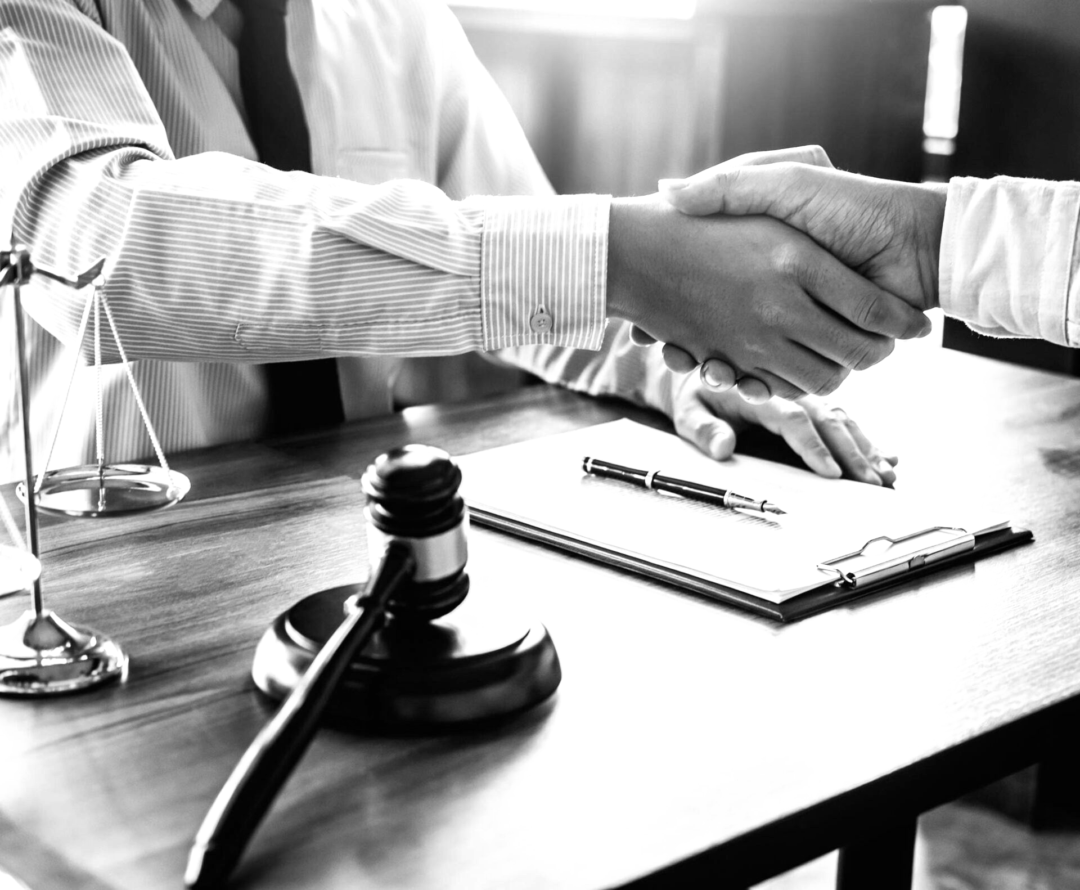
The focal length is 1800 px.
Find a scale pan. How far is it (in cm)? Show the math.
Position in the image: (108, 489)
Edges: (17, 494), (190, 485)
Span in the image = √((190 − 17)² + (494 − 485)²) = 173 px
Real span ≈ 8.2 cm
Depth = focal length × real span / span in the image = 1800 × 8.2 / 173 = 85.3 cm
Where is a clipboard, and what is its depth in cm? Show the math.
Position in the image: (726, 576)
Edges: (462, 481), (1024, 541)
Span in the image = √((1024 − 462)² + (541 − 481)²) = 565 px
Real span ≈ 31.1 cm
Depth = focal length × real span / span in the image = 1800 × 31.1 / 565 = 99.1 cm
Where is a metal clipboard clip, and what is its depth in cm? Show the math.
Position in the image: (899, 554)
Edges: (822, 570), (974, 536)
Span in the image = √((974 − 822)² + (570 − 536)²) = 156 px
Real span ≈ 8.2 cm
Depth = focal length × real span / span in the image = 1800 × 8.2 / 156 = 94.6 cm
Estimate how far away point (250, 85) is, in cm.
142.4
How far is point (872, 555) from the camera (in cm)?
94.7
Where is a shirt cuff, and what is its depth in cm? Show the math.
Position in the image: (544, 270)
Edges: (537, 342), (551, 197)
Span in the image = √((551 − 537)² + (342 − 197)²) = 146 px
Real span ≈ 9.2 cm
Depth = focal length × real span / span in the image = 1800 × 9.2 / 146 = 113.4 cm
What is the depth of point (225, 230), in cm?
113.1
